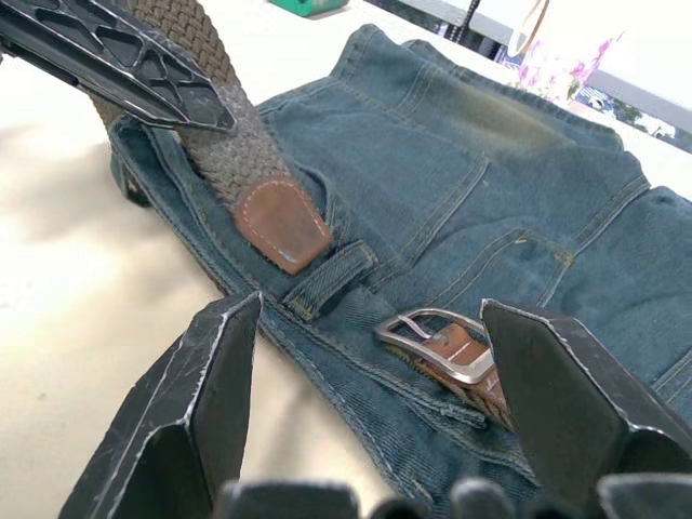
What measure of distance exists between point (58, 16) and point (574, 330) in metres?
0.164

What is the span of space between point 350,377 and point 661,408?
0.384ft

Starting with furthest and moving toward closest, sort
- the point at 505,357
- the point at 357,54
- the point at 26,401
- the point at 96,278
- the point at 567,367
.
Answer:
the point at 357,54 → the point at 96,278 → the point at 26,401 → the point at 505,357 → the point at 567,367

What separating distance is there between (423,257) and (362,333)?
5.6 cm

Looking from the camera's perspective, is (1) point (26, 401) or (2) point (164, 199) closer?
(1) point (26, 401)

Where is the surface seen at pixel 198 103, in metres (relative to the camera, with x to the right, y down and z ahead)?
(-0.057, -0.059, 0.160)

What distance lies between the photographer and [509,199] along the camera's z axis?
0.271m

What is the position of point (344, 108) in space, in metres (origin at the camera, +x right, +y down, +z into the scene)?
(-0.003, -0.111, 0.317)

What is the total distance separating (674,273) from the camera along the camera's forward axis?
0.265m

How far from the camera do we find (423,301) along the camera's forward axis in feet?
0.643

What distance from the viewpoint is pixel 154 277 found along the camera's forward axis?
0.188 meters

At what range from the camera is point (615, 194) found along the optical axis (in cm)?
31.2

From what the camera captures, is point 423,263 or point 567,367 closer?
point 567,367

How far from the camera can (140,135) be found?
0.204 meters

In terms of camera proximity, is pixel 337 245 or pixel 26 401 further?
pixel 337 245

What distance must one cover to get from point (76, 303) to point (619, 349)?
0.807 ft

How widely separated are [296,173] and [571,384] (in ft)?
0.652

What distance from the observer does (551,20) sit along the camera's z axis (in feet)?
1.281

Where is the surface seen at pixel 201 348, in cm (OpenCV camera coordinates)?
(-2.5, 1.5, 7.2)

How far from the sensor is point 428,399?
0.532 feet

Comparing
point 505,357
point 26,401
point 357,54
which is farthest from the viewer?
point 357,54

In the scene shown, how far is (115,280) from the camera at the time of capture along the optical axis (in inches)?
7.16

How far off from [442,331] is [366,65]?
283 mm
